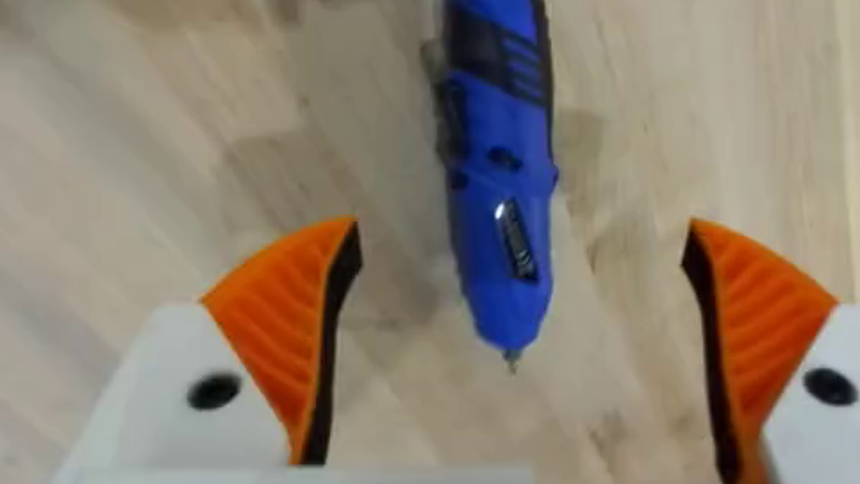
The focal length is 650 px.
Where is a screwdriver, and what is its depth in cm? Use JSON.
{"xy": [500, 175], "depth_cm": 29.4}
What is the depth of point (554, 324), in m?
0.40
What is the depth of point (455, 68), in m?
0.28
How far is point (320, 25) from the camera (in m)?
0.28
